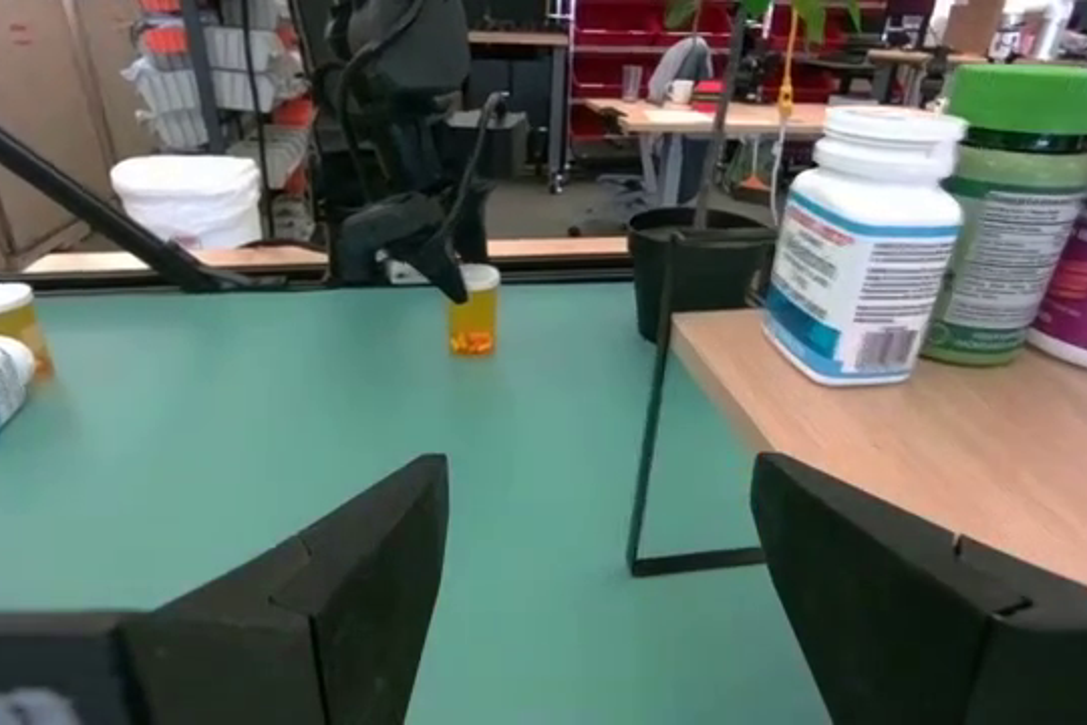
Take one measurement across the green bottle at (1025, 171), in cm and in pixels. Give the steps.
Physical size ≈ 9.8 cm
Opposite edges: (1006, 362), (1037, 66)
Size in the image = sqrt((1037 - 1006)^2 + (362 - 66)^2) = 298 px
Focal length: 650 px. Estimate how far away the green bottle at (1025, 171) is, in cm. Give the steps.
Depth = focal length * physical size / size in the image = 650 * 9.8 / 298 = 21.4 cm
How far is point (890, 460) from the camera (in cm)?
18.1
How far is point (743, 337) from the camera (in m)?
0.244
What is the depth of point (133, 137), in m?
3.325
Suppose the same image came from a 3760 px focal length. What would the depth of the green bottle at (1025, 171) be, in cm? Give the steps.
Depth = focal length * physical size / size in the image = 3760 * 9.8 / 298 = 123.7 cm
